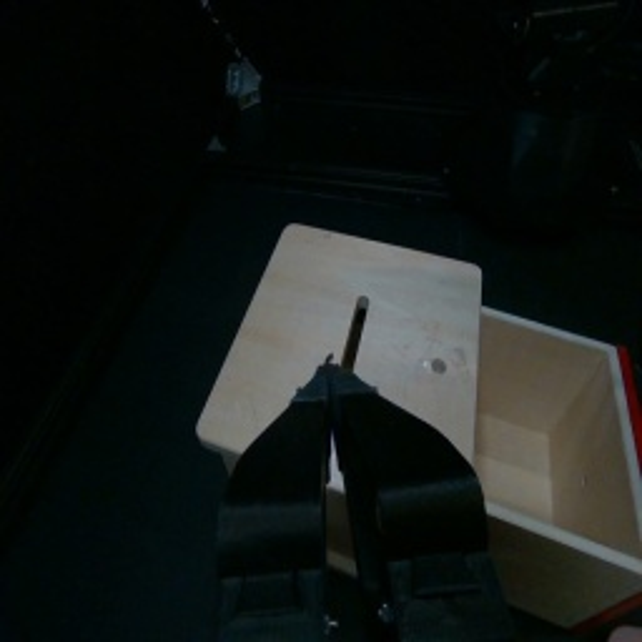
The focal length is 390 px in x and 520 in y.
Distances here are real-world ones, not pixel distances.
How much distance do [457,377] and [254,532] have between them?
21.3 cm

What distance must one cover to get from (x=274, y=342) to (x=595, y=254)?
0.434 m

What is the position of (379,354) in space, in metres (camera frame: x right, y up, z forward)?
(0.040, -0.016, 0.271)

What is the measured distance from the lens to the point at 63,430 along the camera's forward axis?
394 mm

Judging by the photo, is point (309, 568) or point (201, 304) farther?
point (201, 304)

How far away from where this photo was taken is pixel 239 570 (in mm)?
70

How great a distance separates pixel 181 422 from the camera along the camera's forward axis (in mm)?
398

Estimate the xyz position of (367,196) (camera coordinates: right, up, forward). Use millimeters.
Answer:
(65, 138, 571)

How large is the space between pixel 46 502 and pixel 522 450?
0.443 m

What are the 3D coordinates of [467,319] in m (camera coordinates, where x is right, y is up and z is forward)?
(0.105, 0.002, 0.283)

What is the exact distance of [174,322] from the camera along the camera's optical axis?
469mm

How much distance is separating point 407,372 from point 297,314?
0.087 metres

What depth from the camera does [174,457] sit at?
378mm

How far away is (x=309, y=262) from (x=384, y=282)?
0.063 m

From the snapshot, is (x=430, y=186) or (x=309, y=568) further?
(x=430, y=186)

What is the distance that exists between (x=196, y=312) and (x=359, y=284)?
0.247m

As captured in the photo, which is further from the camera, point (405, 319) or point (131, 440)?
point (131, 440)

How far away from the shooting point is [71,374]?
1.360ft

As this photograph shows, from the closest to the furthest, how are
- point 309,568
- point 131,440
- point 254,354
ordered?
point 309,568, point 254,354, point 131,440

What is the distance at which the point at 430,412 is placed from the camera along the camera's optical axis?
0.804ft

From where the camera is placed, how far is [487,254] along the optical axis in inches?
19.55

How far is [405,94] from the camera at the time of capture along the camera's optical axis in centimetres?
66.1

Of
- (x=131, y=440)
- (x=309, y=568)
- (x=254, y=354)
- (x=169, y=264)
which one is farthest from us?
(x=169, y=264)
